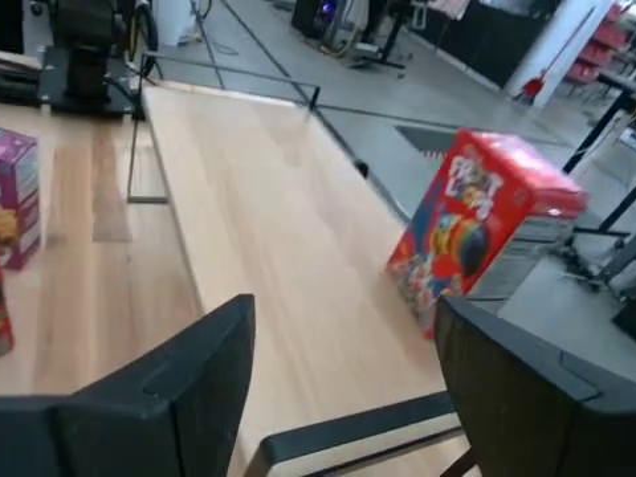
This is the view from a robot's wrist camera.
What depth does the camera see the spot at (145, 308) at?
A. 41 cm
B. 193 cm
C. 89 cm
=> A
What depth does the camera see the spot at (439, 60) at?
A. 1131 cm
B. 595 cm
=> B
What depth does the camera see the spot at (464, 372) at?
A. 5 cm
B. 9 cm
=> B
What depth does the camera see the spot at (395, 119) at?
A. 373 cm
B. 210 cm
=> A
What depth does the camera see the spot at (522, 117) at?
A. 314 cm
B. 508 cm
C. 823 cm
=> B
